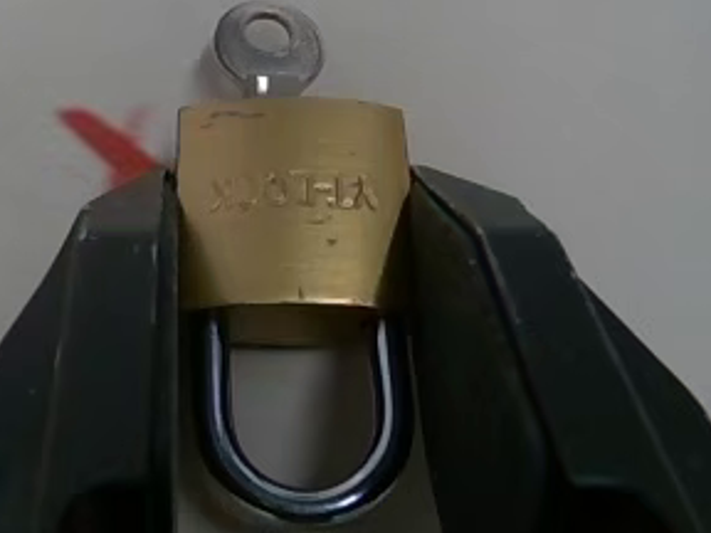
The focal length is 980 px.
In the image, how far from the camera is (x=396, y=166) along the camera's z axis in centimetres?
10.2

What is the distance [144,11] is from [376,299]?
4.0cm

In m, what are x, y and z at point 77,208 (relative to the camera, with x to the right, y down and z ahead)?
(-0.026, -0.005, 0.090)

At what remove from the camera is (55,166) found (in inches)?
3.63

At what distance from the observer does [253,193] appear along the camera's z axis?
99 millimetres

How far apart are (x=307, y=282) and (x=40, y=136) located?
0.03 m

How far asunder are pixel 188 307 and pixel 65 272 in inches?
0.55

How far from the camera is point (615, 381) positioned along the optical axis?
0.241 ft

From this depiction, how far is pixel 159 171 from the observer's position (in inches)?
3.82

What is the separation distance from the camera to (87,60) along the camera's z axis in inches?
3.89

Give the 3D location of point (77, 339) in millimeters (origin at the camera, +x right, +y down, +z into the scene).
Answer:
(-22, 6, 78)

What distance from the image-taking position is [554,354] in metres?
0.07

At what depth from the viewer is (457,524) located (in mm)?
87

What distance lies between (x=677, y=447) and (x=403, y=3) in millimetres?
58

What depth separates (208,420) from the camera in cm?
9.3

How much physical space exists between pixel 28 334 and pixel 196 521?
0.85 inches

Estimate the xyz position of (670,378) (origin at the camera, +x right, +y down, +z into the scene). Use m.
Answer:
(0.022, 0.008, 0.075)
